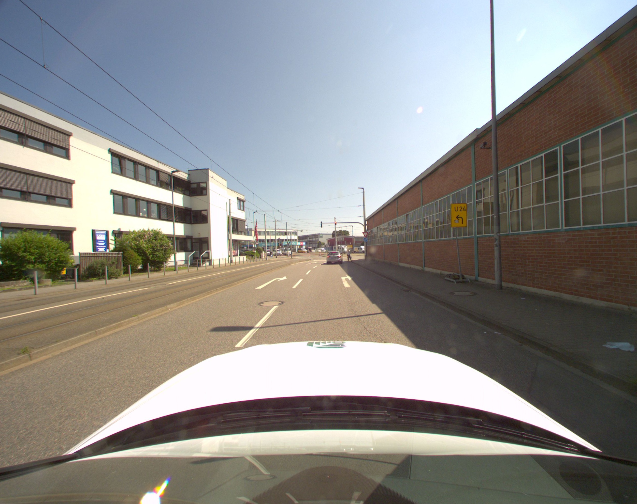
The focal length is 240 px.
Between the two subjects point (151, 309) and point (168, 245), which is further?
point (168, 245)

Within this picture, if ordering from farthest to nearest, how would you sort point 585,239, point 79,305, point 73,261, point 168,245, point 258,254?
point 258,254 > point 168,245 > point 73,261 > point 79,305 > point 585,239

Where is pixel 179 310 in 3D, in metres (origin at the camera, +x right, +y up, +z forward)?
(-3.90, -1.62, 6.50)

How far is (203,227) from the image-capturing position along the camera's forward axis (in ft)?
97.5

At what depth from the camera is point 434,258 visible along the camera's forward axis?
41.6ft

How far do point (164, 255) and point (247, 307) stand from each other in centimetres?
1807

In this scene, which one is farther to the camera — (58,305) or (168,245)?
(168,245)

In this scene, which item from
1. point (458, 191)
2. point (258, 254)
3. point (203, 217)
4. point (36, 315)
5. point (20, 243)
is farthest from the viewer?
point (258, 254)

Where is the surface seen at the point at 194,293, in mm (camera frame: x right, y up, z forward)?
(-4604, -1529, 8513)

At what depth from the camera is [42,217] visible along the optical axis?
1582 cm

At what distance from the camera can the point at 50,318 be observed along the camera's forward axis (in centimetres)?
568

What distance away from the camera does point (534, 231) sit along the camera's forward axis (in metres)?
6.45

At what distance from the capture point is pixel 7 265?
11919mm

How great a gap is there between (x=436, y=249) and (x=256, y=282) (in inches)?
373

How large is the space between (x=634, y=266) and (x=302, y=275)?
43.5ft

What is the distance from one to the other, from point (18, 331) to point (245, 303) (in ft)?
14.5

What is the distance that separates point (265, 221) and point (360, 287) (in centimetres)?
3677

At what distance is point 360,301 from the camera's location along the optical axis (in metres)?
7.01

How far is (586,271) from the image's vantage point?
520 cm

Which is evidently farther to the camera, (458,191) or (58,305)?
(458,191)

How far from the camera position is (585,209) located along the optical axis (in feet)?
17.7

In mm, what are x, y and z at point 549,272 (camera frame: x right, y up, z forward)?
(5759, -537, 6072)

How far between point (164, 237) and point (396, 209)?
20.1m
